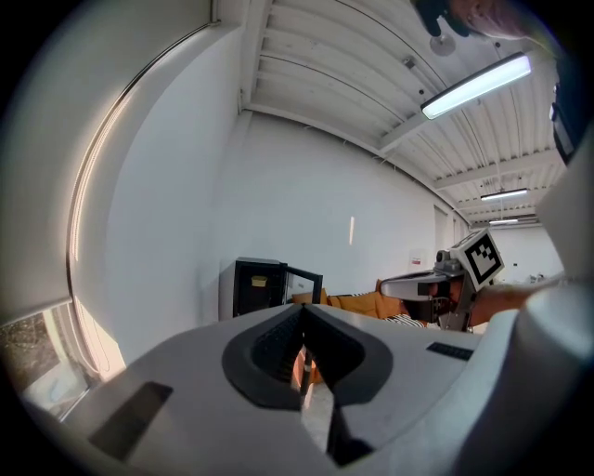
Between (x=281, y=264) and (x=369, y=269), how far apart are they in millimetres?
1342

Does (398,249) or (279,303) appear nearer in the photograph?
(279,303)

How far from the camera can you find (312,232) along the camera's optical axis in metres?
1.531

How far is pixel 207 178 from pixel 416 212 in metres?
3.278

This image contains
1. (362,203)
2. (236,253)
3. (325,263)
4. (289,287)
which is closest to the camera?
(289,287)

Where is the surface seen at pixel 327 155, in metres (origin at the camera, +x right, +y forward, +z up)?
(0.354, 1.655, 1.051)

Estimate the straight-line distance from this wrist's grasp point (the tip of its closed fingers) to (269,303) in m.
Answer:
1.178

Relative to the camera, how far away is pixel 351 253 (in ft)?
5.544

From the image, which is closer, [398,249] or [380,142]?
[380,142]

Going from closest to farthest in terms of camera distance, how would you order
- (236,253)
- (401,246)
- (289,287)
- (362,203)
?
(289,287), (236,253), (362,203), (401,246)

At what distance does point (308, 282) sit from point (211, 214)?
1039 millimetres

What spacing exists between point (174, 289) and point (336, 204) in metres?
1.698

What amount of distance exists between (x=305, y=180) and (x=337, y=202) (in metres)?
0.464

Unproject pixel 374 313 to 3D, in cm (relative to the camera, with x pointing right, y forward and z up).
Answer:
(88.7, 143.1, -91.8)

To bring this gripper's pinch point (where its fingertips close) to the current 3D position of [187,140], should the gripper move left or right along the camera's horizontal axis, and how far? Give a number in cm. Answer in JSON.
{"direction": "left", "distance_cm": 59.8}

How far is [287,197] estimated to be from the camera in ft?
4.788

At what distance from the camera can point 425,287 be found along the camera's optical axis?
155 millimetres

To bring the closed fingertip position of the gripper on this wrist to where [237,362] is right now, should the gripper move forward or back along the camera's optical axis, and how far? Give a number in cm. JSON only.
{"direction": "back", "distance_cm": 6.6}

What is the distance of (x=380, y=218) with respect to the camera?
6.225 feet

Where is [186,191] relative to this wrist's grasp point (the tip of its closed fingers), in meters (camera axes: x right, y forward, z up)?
(-0.673, 0.558, 0.315)

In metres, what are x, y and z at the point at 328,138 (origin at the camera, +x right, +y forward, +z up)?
(0.388, 1.682, 1.361)

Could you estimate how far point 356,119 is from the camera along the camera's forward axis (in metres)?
1.457

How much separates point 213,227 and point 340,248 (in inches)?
54.29

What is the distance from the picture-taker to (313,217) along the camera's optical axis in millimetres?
1545

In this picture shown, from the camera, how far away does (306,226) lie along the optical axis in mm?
1515

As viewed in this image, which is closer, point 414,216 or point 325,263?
point 325,263

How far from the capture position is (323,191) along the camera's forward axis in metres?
1.604
